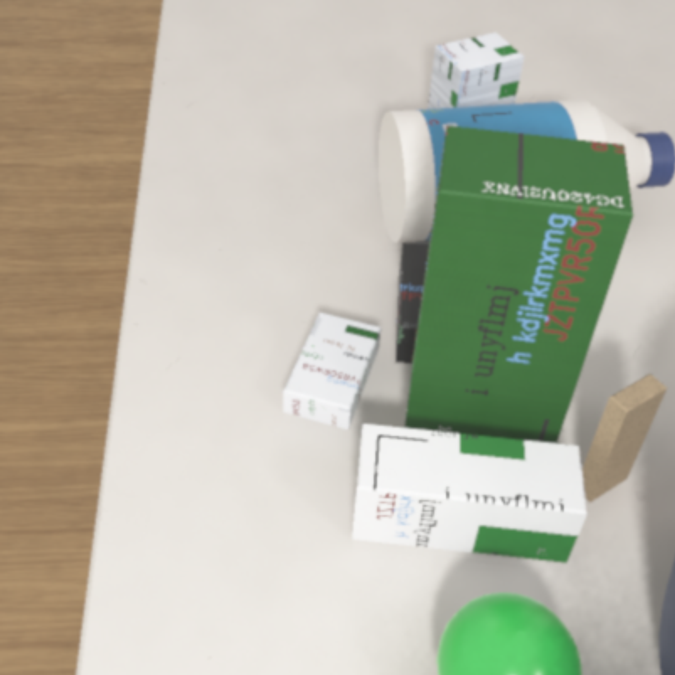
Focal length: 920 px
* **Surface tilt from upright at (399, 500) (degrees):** 2
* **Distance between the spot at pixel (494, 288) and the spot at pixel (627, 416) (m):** 0.072
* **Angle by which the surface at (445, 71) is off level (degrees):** 90
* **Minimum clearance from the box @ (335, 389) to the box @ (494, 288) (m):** 0.019
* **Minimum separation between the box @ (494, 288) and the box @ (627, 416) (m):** 0.014
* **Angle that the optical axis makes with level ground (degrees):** 47
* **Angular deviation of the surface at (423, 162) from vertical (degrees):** 49
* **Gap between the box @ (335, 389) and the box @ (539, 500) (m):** 0.024
